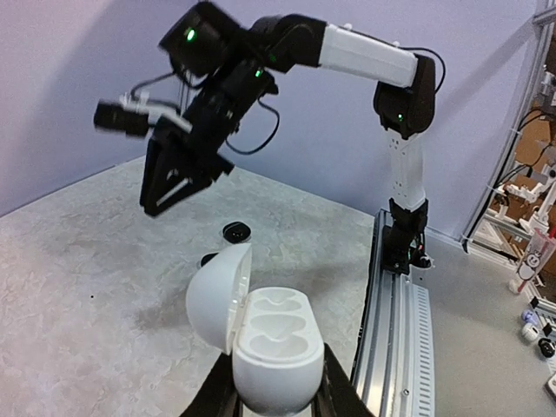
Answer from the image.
From the camera, point (504,78) is more distant than point (34,269) by 0.234 metres.
The camera is separated from point (393,176) by 0.544 metres.
Of point (121,114) and point (140,24), the camera is farther from point (140,24).
From the viewpoint of this photo, point (201,201) is 0.680 metres away.
